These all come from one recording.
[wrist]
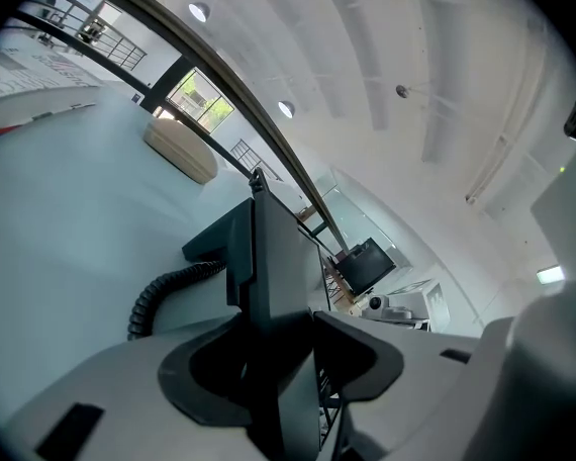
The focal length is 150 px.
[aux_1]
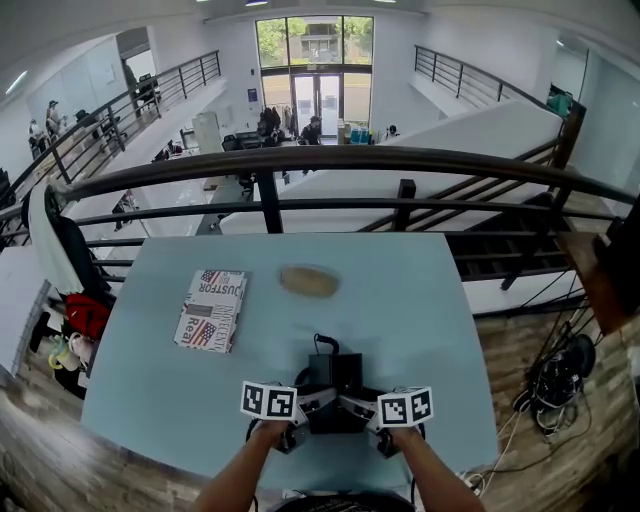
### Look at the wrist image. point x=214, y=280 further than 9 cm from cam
Yes

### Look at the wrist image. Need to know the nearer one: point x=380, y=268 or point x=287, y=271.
Point x=287, y=271

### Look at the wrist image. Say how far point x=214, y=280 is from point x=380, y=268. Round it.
151 cm

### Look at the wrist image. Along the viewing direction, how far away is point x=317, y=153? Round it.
445 cm

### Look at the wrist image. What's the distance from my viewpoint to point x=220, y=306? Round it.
13 cm

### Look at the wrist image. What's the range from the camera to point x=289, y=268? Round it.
11 cm

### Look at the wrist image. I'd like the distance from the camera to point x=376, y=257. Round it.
135 cm

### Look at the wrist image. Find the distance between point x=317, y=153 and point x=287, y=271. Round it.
506 cm

